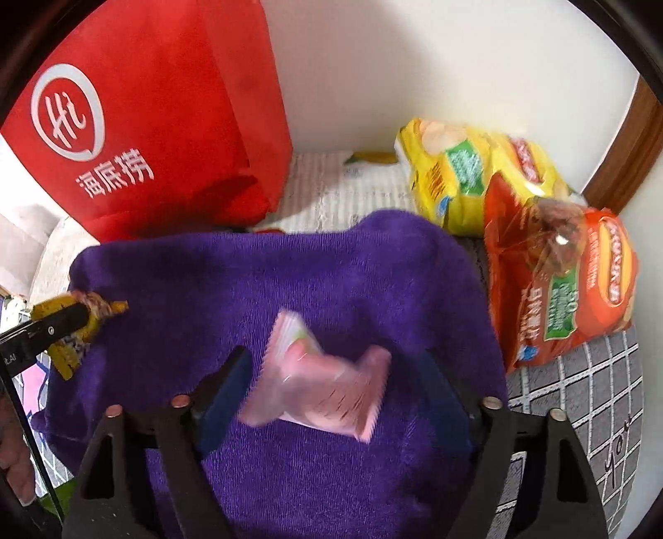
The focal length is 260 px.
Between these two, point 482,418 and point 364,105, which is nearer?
point 482,418

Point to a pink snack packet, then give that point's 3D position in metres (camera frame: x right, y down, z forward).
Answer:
(319,382), at (-0.008, 0.049, 0.117)

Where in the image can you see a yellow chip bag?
(456, 174)

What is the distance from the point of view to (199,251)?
148 mm

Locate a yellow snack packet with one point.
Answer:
(100,315)

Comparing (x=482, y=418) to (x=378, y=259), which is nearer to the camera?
(x=482, y=418)

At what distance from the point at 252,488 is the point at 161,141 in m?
0.208

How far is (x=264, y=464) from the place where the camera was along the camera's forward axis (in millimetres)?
117

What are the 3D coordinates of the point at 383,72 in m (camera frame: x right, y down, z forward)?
(0.041, -0.186, 0.167)

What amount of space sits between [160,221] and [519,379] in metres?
0.283

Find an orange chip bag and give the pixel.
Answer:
(572, 290)

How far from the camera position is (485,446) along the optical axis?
4.9 centimetres

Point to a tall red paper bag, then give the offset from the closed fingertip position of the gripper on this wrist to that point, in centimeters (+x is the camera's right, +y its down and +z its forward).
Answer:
(166,125), offset (-9.1, -11.9, -3.6)

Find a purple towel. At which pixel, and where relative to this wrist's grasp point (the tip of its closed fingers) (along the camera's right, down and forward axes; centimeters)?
(290, 270), offset (-2.8, -4.3, 1.9)

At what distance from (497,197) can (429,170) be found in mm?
53

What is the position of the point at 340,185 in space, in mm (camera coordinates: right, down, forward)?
(3, -84, 212)

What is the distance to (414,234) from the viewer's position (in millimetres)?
136

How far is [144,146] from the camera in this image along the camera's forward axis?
10.1 cm

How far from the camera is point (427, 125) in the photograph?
0.546ft

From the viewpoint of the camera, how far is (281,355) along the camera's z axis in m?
0.122

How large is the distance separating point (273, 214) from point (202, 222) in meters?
0.059

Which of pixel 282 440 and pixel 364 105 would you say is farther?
pixel 364 105

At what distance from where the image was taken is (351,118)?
0.696 ft
